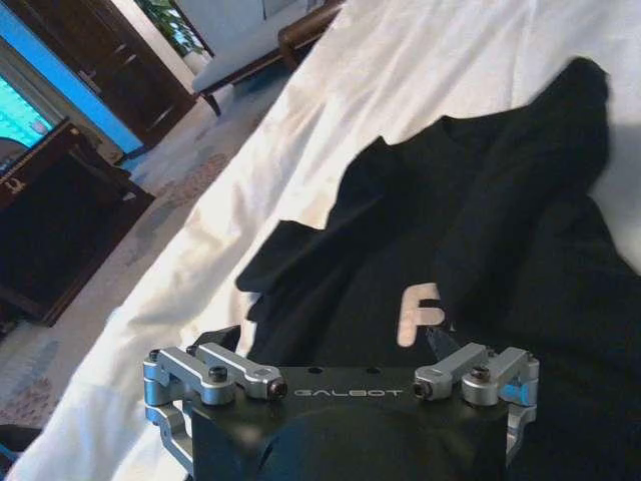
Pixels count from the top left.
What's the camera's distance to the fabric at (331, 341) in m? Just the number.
0.309
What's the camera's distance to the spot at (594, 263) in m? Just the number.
0.225
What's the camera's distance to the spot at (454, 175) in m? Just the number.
0.349
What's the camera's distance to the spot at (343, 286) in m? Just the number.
0.336
